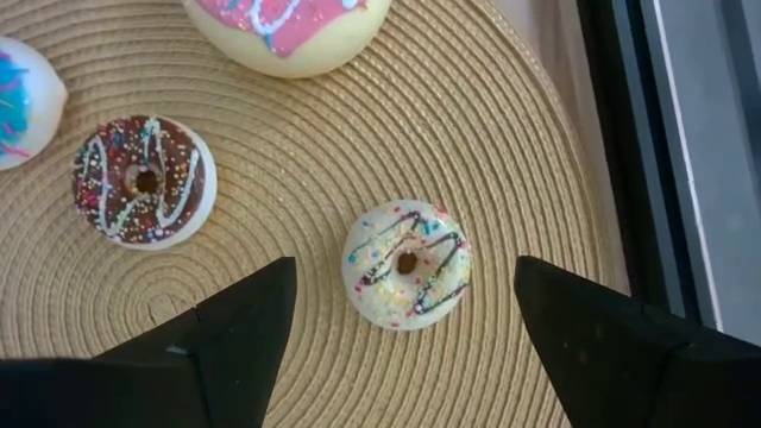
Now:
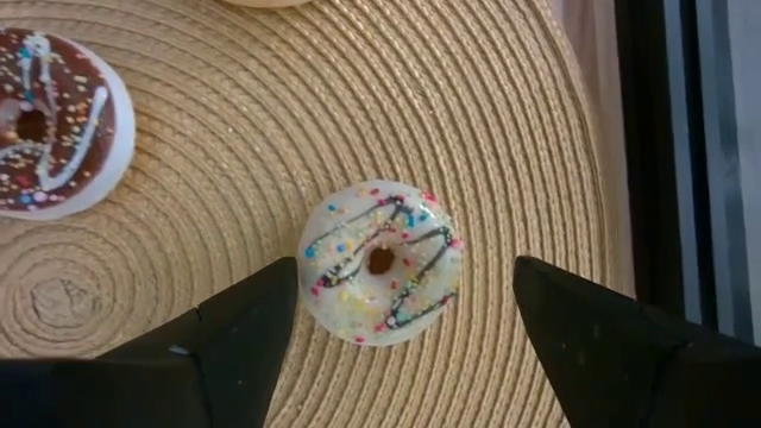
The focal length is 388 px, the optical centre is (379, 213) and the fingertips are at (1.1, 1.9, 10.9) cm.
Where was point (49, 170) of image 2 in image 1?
[164, 213]
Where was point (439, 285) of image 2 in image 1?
[453, 278]
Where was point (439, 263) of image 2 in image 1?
[452, 261]
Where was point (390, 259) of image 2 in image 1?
[414, 261]
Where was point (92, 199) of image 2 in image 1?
[190, 231]
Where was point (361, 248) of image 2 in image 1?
[390, 253]
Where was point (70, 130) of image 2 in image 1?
[177, 183]
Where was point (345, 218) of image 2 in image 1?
[376, 231]
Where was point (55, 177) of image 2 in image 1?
[168, 218]
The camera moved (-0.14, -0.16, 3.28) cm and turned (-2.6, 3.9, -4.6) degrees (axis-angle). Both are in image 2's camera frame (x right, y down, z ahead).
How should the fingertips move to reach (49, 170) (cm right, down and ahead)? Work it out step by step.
In image 1: (164, 213)
Lens distortion: small
With the camera's turn undone = (164, 213) rotated by (2.6, -3.9, 4.6) degrees = (129, 176)
Parallax in x = 129 − 49 = 80 px
Pixels from centre = 129 − 379 = -250 px
Depth = (focal length × move right − pixels from centre × move ahead) / parallax = (388 × (-0.14) − (-250) × 3.28) / 80 = (-54.32 − (-820)) / 80 = 765.68 / 80 = 9.6 cm
Right of the camera ≈ -8.3 cm
Down from the camera ≈ -1.1 cm
Offset = (right, down, depth) − fingertips = (-8.3, -1.1, 9.6) − (1.1, 1.9, 10.9) = (-9.4, -3.0, -1.3) cm
Between the fingers? no
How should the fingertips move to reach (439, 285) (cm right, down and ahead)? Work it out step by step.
In image 1: (453, 278)
Lens distortion: small
With the camera's turn undone = (453, 278) rotated by (2.6, -3.9, 4.6) degrees = (421, 264)
Parallax in y = 264 − 285 = -21 px
Pixels from centre = 264 − 213 = 51 px
Depth = (focal length × move down − pixels from centre × move ahead) / parallax = (388 × (-0.16) − 51 × 3.28) / (-21) = (-62.08 − 167.28) / (-21) = -229.36 / (-21) = 10.9 cm
Right of the camera = (x − centre x) × depth / focal length = (439 − 379) × 10.9 / 388 = 1.7 cm
Down from the camera = (y − centre y) × depth / focal length = (285 − 213) × 10.9 / 388 = 2.0 cm
Offset = (right, down, depth) − fingertips = (1.7, 2.0, 10.9) − (1.1, 1.9, 10.9) = (0.6, 0.1, 0.0) cm
Between the fingers? yes
